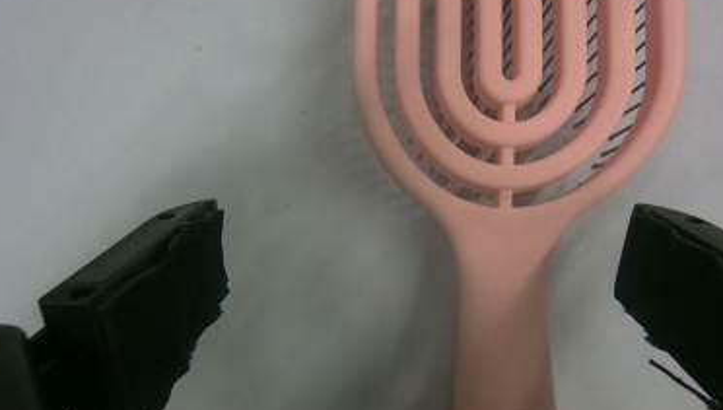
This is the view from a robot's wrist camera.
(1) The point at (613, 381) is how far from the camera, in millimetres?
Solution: Around 112 mm.
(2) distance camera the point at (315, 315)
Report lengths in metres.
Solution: Depth: 0.122 m.
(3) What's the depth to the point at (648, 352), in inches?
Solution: That's 4.4 in.
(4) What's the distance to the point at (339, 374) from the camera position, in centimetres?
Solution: Looks like 12.0 cm.
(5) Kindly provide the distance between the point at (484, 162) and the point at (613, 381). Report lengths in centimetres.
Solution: They're about 7.2 cm apart.
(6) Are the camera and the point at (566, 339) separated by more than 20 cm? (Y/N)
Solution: N
